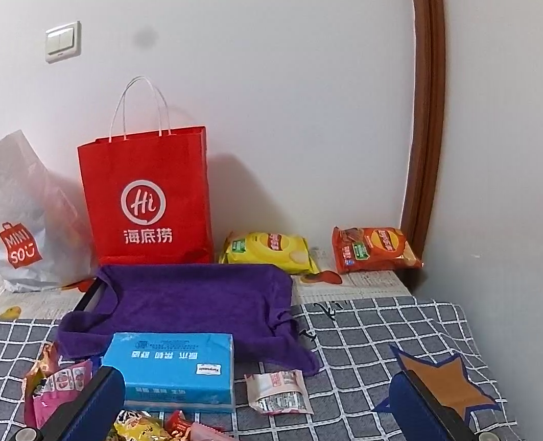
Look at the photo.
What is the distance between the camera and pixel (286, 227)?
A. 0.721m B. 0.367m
A

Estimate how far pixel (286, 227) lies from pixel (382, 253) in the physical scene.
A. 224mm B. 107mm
A

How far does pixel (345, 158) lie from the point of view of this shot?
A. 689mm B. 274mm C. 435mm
A

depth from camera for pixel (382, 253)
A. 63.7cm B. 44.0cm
A

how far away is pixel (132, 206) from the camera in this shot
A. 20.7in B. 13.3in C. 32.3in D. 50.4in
A

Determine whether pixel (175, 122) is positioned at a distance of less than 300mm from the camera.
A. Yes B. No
B

